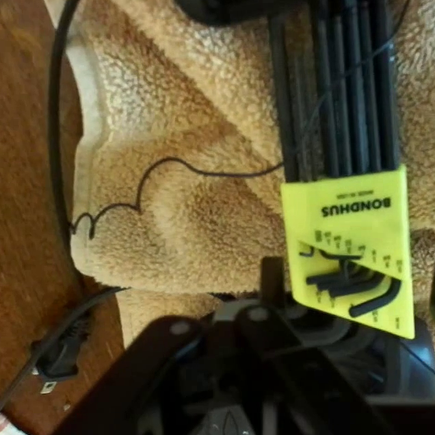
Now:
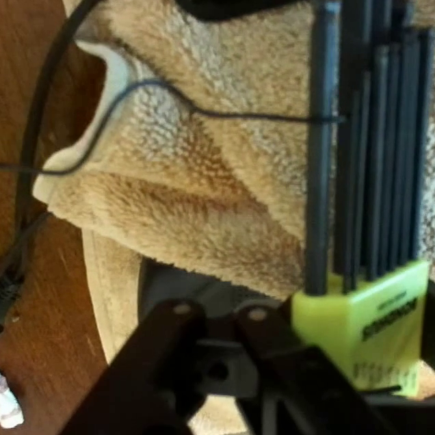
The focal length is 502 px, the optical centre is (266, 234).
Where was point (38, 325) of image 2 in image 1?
hidden
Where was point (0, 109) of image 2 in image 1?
[56, 225]
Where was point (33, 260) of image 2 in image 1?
[83, 354]
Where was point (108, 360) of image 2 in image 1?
out of view
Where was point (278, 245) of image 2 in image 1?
hidden
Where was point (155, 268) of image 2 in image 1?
hidden
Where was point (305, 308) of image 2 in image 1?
moved
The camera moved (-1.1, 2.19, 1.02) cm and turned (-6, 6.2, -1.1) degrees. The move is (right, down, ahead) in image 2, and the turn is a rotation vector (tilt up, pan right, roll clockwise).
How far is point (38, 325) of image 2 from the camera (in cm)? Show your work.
In image 1: hidden, so can't triangulate
Depth by eye ≈ 28.6 cm
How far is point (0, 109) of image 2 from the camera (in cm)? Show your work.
In image 1: (56, 225)
Lens distortion: small
Without the rotation = (56, 225) rotated by (6, -6.2, 1.1) degrees = (-12, 165)
Parallax in y = 165 - 109 = 56 px
Pixels from centre = 165 - 234 = -69 px
Depth = (focal length · move down - pixels from centre · move ahead) / parallax = (502 · 2.19 - (-69) · 1.02) / 56 = (1099.38 - (-70.38)) / 56 = 1169.76 / 56 = 20.9 cm
